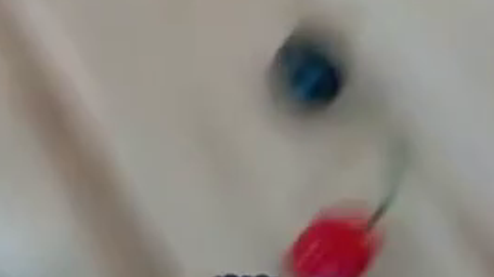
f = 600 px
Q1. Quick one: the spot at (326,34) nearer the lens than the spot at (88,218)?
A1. No

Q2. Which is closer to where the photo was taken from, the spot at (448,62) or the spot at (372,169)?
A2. The spot at (372,169)

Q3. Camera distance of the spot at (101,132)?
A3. 7.2 inches

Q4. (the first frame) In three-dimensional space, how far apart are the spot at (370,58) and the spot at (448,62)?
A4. 1.4 inches

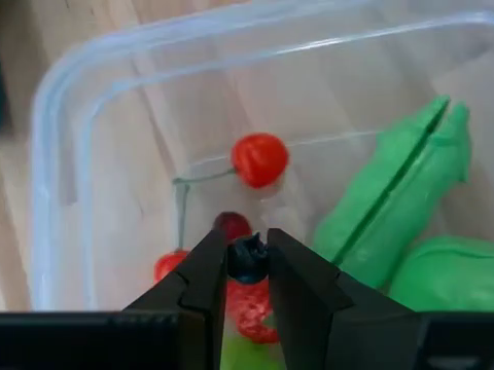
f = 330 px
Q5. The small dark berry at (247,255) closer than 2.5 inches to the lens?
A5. No

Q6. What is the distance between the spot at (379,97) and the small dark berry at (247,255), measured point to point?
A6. 4.5 inches

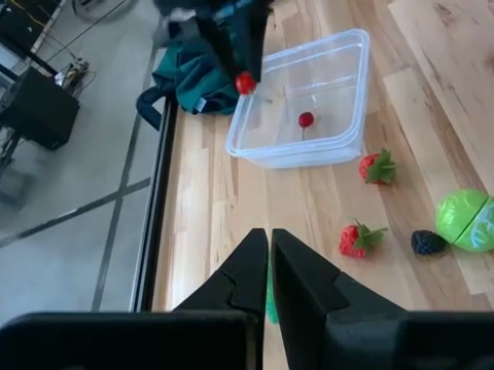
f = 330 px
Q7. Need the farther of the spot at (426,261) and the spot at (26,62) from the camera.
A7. The spot at (26,62)

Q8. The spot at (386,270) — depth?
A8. 12.4 inches

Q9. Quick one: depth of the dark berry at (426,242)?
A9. 11.4 inches

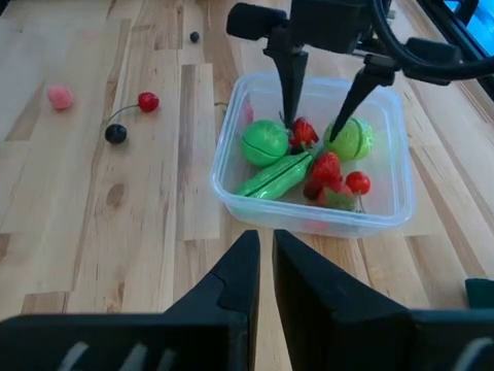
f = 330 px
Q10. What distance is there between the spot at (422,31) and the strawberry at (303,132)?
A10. 15.3 inches

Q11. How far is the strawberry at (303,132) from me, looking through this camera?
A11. 15.2 inches

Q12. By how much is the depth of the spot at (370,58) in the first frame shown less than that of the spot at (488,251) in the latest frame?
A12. 3.9 inches

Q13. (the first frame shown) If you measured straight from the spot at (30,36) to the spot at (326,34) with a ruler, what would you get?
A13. 4.3 inches

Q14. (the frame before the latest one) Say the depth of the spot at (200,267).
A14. 17.3 inches

